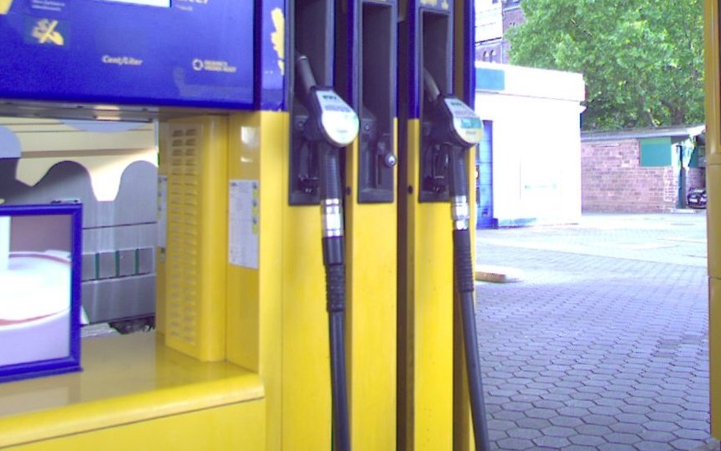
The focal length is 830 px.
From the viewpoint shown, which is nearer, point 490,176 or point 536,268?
point 536,268

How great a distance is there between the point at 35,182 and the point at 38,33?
156 inches

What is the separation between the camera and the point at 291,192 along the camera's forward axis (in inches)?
850

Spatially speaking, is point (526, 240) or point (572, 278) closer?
point (572, 278)

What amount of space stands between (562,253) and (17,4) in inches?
601

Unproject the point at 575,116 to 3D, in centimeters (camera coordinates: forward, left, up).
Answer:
(2506, -665, 321)

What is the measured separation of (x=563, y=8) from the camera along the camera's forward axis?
38.8m

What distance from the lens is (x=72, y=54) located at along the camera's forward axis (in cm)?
123

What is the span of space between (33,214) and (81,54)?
4.23 meters

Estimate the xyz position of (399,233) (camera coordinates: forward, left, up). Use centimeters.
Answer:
(1051, -51, -9)

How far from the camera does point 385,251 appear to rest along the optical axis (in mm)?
10521

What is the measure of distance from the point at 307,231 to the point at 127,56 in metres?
19.6

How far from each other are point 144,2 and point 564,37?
37.2m

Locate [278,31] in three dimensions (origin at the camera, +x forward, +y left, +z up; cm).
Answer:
(140, 14, 32)

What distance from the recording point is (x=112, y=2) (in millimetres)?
1252

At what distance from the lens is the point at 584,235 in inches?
819

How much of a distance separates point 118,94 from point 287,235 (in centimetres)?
1843

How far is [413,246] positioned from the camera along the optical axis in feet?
35.0

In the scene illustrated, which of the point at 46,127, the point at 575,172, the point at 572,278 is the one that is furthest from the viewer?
the point at 575,172

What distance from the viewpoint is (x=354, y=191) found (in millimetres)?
20427

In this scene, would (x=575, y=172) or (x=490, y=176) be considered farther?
(x=575, y=172)

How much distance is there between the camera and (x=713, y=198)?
372 cm

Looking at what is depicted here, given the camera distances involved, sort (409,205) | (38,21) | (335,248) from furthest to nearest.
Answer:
1. (335,248)
2. (409,205)
3. (38,21)
